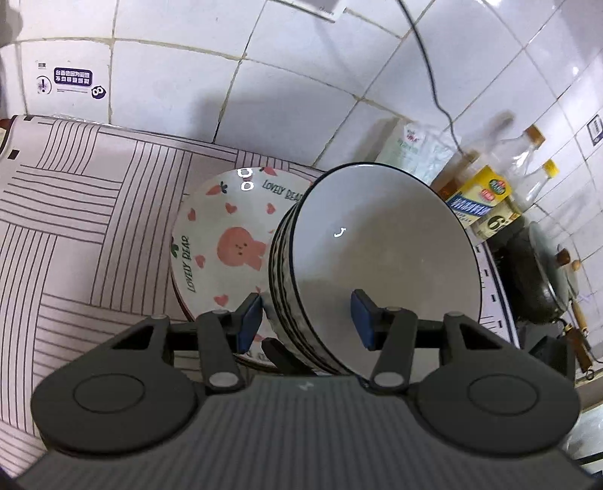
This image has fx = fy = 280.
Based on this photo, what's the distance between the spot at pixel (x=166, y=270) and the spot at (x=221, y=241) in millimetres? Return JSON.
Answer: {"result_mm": 63}
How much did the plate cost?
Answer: I can't tell the plate's price from a photo.
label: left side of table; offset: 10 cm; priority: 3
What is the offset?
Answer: The offset is 10 cm.
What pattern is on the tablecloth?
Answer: The tablecloth has blocks of dark parallel lines running in different directions.
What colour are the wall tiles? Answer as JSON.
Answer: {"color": "white"}
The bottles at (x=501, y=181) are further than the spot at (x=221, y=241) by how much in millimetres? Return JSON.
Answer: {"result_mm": 105}
